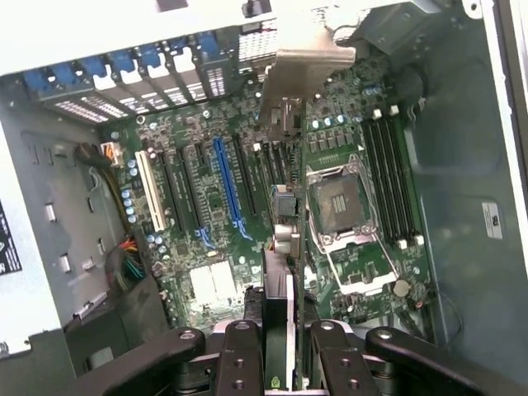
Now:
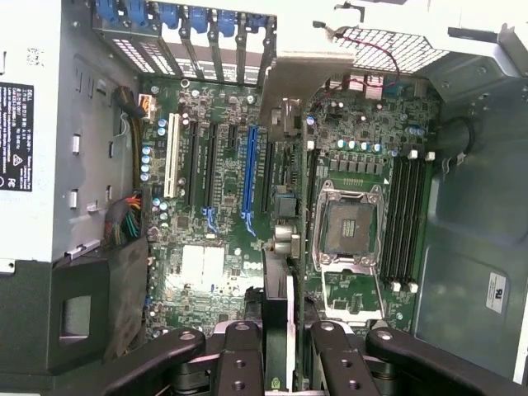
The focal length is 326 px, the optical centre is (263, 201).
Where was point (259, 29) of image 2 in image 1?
[183, 49]
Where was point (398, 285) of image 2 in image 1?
[403, 242]
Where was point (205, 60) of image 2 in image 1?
[148, 93]
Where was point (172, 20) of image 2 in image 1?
[99, 69]
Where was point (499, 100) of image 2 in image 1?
[435, 37]
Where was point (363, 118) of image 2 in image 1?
[318, 95]
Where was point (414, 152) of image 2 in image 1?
[377, 111]
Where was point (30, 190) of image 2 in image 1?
[20, 269]
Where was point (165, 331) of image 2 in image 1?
hidden
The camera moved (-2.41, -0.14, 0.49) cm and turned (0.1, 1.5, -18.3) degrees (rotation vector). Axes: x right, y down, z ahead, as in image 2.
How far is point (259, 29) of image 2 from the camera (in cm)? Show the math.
In image 1: (183, 49)
Lens distortion: small
With the camera's turn undone = (183, 49) rotated by (-0.1, -1.5, 18.3) degrees = (226, 30)
Shift in x = 226 - 259 = -33 px
Pixels from centre = 226 - 263 = -37 px
Depth = (focal length × move right - pixels from centre × move ahead) / shift = (326 × (-2.41) - (-37) × 0.49) / (-33) = (-785.66 - (-18.13)) / (-33) = -767.53 / (-33) = 23.3 cm
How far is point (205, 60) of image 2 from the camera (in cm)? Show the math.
In image 1: (148, 93)
Lens distortion: small
With the camera's turn undone = (148, 93) rotated by (-0.1, -1.5, 18.3) degrees = (179, 61)
Shift in x = 179 - 205 = -26 px
Pixels from centre = 179 - 263 = -84 px
Depth = (focal length × move right - pixels from centre × move ahead) / shift = (326 × (-2.41) - (-84) × 0.49) / (-26) = (-785.66 - (-41.16)) / (-26) = -744.5 / (-26) = 28.6 cm
